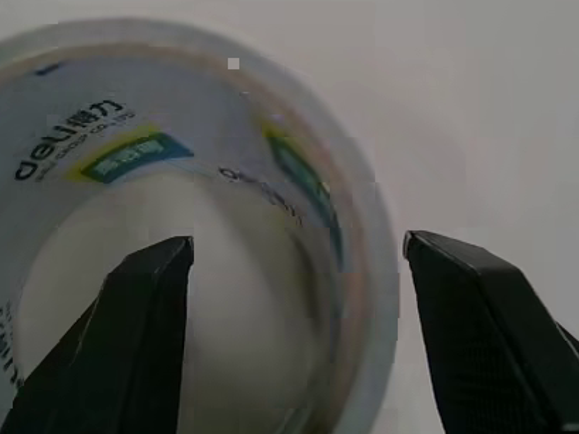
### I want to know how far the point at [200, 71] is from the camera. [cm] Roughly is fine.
10 centimetres

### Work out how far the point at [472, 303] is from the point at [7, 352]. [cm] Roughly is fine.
10 centimetres

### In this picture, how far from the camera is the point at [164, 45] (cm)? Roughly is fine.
10 centimetres

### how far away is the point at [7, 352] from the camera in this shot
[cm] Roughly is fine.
12 centimetres

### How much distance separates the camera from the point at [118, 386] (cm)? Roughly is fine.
6 centimetres

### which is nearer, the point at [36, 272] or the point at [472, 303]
the point at [472, 303]

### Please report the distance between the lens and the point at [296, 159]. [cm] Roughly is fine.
10 centimetres

